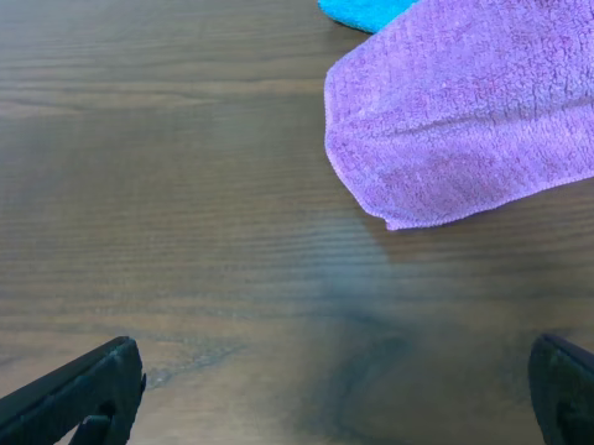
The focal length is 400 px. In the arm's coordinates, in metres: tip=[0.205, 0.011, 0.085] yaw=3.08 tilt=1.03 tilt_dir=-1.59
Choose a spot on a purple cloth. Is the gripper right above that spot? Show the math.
Purple cloth: at (501, 99)
Where the gripper would land: (346, 426)
Offset right in the picture ≈ 0.091 m
Offset up in the picture ≈ 0.157 m
Picture right, in the arm's axes = (cos(yaw), sin(yaw)) = (cos(3.08), sin(3.08)) = (-0.998, 0.062)
Picture up, in the arm's axes = (-sin(yaw), cos(yaw)) = (-0.062, -0.998)
Move = offset right × picture right + offset up × picture up = 0.091 × (-0.998, 0.062) + 0.157 × (-0.062, -0.998) = (-0.101, -0.151) m
Target = tip + move = (0.205, 0.011) + (-0.101, -0.151) = (0.104, -0.140) m
Length of the move = √((-0.101)² + (-0.151)²) = 0.182 m
Lined up (within 0.02 m)? 0.182 ≥ 0.02, so no
